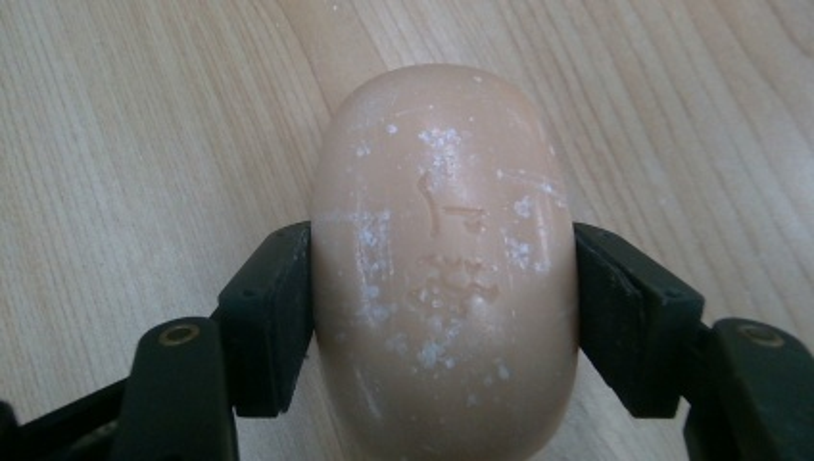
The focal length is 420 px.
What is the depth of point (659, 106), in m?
0.12
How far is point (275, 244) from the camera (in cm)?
8.3
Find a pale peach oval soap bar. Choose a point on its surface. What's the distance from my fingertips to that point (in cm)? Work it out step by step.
Where the fingertips would meet: pixel (439, 254), depth ≈ 11.2 cm
Pale peach oval soap bar: pixel (444, 260), depth ≈ 7.4 cm
Ahead = object depth - fingertip depth = 7.4 - 11.2 = -3.8 cm
Right of the fingertips ≈ -0.2 cm
Down from the fingertips ≈ -0.1 cm
Total distance = sqrt(ahead^2 + right^2 + down^2) = sqrt((-3.8)^2 + (-0.2)^2 + (-0.1)^2) = 3.8 cm
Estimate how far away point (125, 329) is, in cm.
10.9
